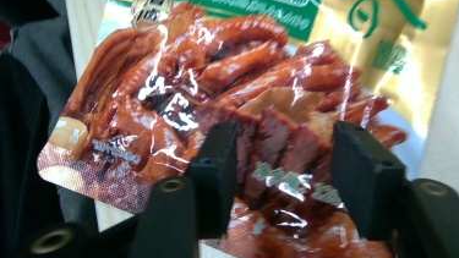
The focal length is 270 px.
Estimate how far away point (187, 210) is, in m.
0.06
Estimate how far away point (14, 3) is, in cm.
32.6
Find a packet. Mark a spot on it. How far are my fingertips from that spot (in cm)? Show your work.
Where the fingertips would meet: at (280, 136), depth ~ 11.2 cm
Packet: at (287, 53), depth ~ 11.6 cm
Ahead = object depth - fingertip depth = 11.6 - 11.2 = 0.4 cm
Right of the fingertips ~ 0.3 cm
Down from the fingertips ~ -3.6 cm
Total distance = sqrt(ahead**2 + right**2 + down**2) = sqrt(0.4**2 + 0.3**2 + (-3.6)**2) = 3.6 cm
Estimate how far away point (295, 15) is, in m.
0.12
